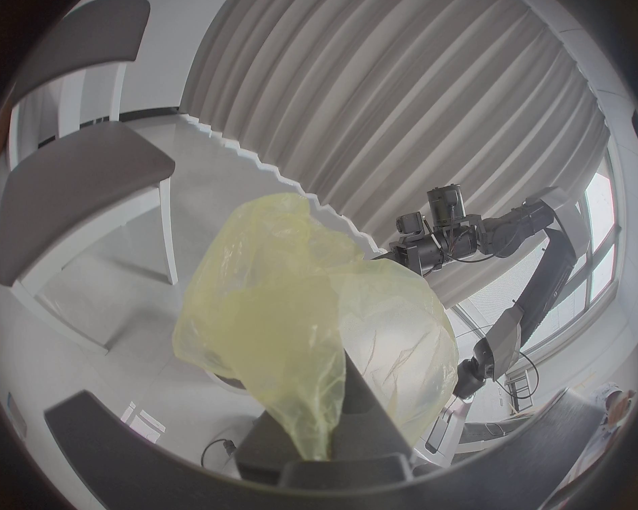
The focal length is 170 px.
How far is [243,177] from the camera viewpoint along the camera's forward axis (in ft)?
3.627

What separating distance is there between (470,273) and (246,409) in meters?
1.806

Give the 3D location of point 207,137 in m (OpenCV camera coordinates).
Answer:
(-0.984, -1.037, 1.201)

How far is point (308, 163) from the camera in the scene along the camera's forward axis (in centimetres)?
128.3

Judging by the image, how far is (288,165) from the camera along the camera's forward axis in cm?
126.8

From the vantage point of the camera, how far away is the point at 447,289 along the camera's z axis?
4.693 ft

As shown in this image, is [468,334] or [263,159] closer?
[263,159]

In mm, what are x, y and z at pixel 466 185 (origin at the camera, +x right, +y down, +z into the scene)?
(1034, -488, 946)

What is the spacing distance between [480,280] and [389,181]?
122.9 cm

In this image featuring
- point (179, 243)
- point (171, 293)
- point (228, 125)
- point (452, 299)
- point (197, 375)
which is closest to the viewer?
point (197, 375)

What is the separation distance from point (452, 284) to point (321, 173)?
1.530m

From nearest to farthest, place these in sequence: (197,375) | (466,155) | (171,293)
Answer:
1. (197,375)
2. (171,293)
3. (466,155)

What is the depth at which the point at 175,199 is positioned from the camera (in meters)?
0.697

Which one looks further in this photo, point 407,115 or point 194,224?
point 407,115

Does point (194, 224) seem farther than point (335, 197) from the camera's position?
No

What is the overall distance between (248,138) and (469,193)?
1753 mm

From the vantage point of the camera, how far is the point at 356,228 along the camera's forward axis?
1.440 m

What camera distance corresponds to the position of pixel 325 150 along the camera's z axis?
1.146 m

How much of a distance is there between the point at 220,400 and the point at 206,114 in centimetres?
205.3

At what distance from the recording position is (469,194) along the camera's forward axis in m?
0.946

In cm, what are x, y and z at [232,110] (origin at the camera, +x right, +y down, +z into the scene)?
(-71.1, -118.9, 109.6)

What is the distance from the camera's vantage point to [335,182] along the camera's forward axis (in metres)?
1.235

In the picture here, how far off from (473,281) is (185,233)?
83.99 inches
